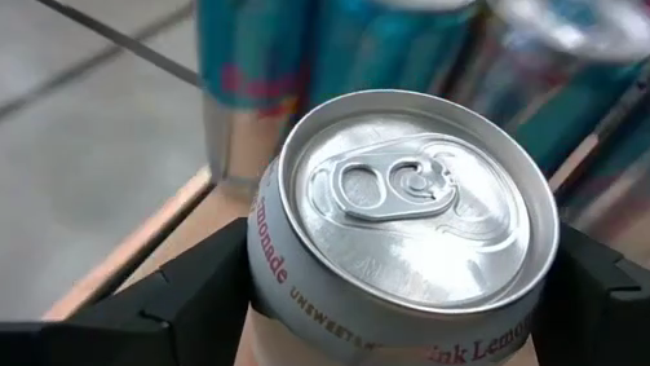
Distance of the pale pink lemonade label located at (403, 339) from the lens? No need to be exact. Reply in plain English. The camera is separated from the pale pink lemonade label located at (403, 339) by 7 centimetres.
